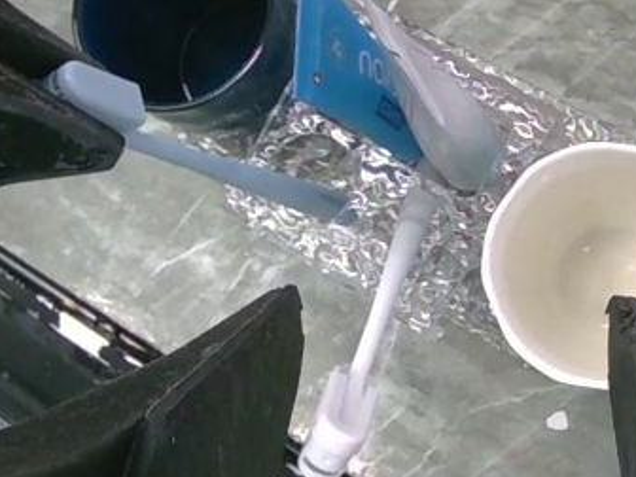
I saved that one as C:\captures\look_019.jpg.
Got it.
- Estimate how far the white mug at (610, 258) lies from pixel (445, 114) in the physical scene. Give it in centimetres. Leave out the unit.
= 11
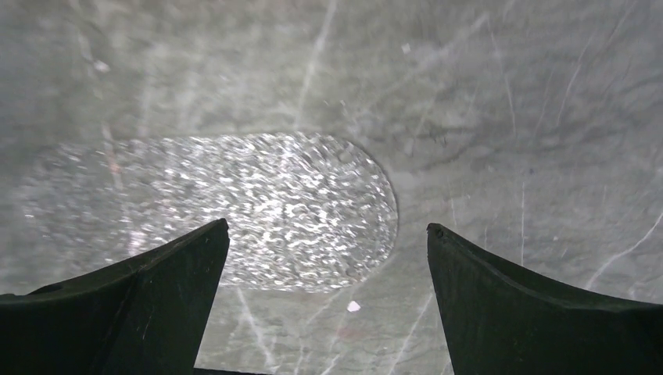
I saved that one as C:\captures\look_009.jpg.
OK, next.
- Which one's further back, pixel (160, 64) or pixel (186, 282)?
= pixel (160, 64)
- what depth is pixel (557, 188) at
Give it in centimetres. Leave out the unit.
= 21
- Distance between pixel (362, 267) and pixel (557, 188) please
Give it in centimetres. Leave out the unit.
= 14
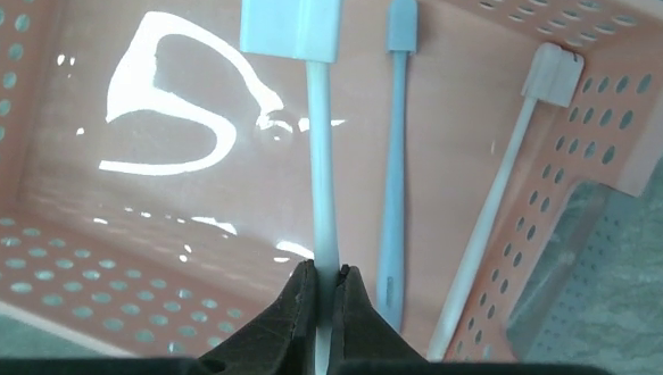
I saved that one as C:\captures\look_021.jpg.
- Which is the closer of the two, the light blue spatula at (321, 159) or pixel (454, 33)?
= light blue spatula at (321, 159)
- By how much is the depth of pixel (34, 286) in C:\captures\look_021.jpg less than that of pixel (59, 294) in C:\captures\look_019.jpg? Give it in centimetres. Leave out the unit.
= 23
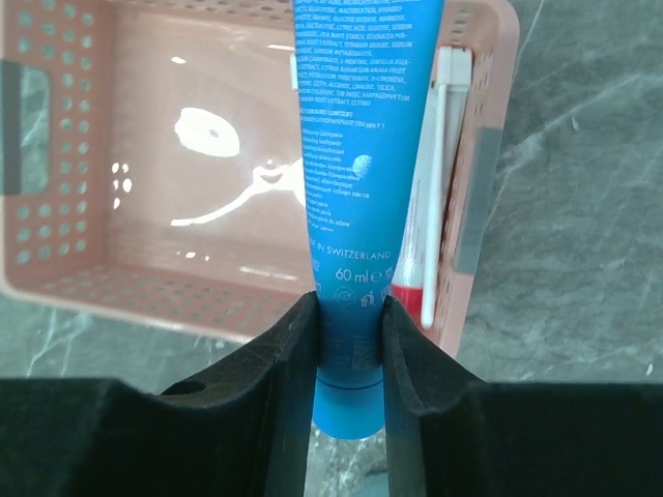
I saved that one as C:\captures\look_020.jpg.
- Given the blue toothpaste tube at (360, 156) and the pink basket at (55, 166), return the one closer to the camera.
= blue toothpaste tube
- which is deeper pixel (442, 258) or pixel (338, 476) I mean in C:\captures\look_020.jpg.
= pixel (338, 476)
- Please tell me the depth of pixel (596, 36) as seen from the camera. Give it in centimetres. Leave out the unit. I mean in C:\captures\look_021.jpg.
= 22
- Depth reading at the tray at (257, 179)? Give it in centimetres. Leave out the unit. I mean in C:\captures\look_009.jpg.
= 23
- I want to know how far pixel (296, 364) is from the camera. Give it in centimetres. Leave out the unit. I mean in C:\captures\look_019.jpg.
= 15
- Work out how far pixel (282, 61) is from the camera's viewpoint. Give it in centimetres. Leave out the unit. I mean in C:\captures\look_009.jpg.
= 21
